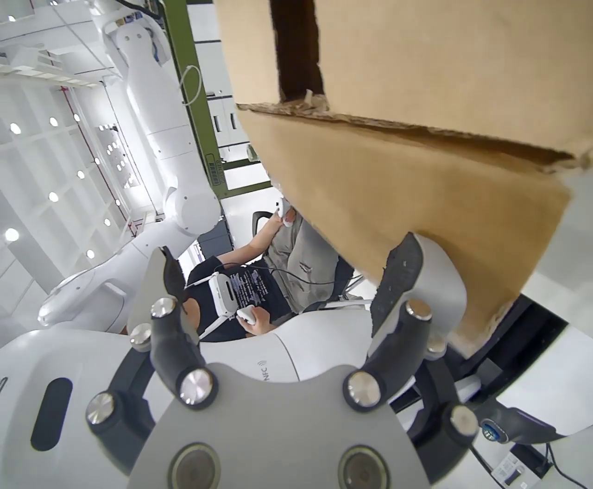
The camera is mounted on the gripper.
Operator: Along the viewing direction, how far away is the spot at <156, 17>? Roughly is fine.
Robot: 34cm
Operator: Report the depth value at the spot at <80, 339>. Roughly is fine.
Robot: 26cm
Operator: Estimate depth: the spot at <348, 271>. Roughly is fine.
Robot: 76cm
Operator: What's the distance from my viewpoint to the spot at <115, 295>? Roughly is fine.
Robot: 40cm
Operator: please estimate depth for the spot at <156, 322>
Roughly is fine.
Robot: 7cm
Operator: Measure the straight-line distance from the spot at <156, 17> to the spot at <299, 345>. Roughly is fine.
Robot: 59cm
